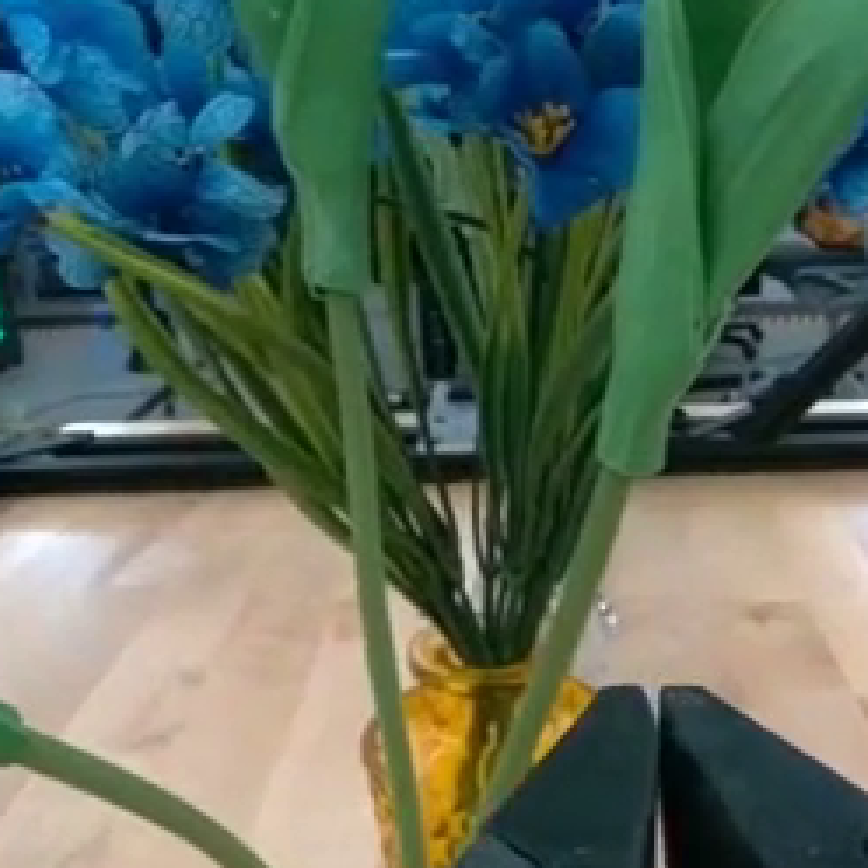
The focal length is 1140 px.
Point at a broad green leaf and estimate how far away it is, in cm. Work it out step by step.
Location: (841, 29)
Edges: (753, 22), (863, 109)
Size in the image = √((863 - 753)² + (109 - 22)²) = 140 px
Actual size ≈ 1.5 cm
Depth = focal length × actual size / size in the image = 1140 × 1.5 / 140 = 12.2 cm
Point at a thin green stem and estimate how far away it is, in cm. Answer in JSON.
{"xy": [607, 498], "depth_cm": 15.4}
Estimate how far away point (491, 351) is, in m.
0.228
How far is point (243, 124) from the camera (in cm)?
19.5
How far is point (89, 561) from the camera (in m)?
0.648
